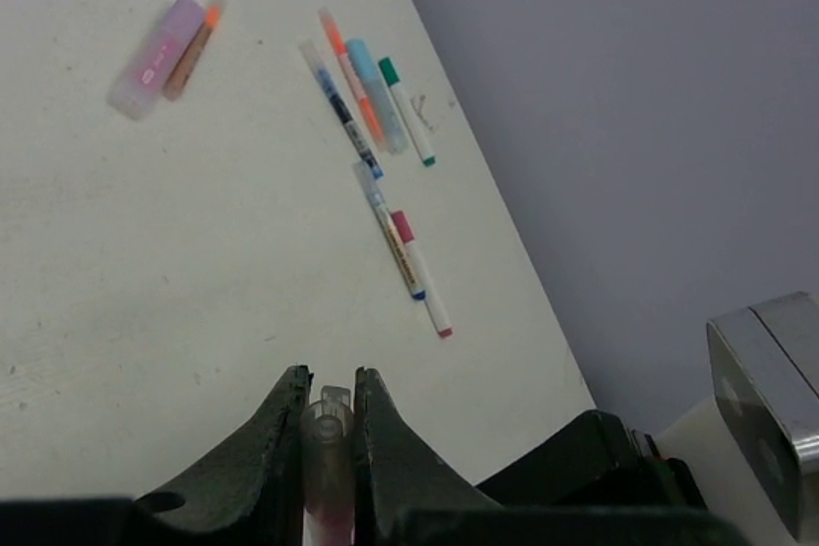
Do you know how wide the pink marker at (138, 88) is? Report lengths in mm.
=> 27
Find which of the pink marker at (138, 88) and the pen at (307, 46) lies farther from the camera.
=> pen
Report the point-to-point distance between the pink marker at (138, 88) and the pen at (307, 46). Report lengths in mm.
=> 199
